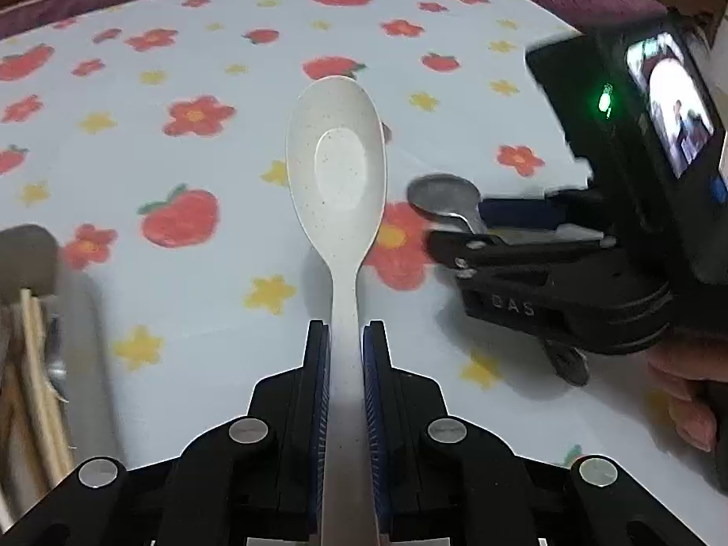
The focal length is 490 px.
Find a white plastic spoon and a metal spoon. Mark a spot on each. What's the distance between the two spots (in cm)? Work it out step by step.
White plastic spoon: pixel (337, 164), depth ≈ 16.0 cm
Metal spoon: pixel (447, 196), depth ≈ 29.4 cm
Difference in the image plane ≈ 6.5 cm
Depth difference = 29.4 − 16.0 = 13.4 cm
Distance = √(difference in the image plane² + depth difference²) = √(6.5² + 13.4²) = 14.9 cm
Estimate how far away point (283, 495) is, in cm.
6.8
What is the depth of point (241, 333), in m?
0.23
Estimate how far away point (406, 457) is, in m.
0.08
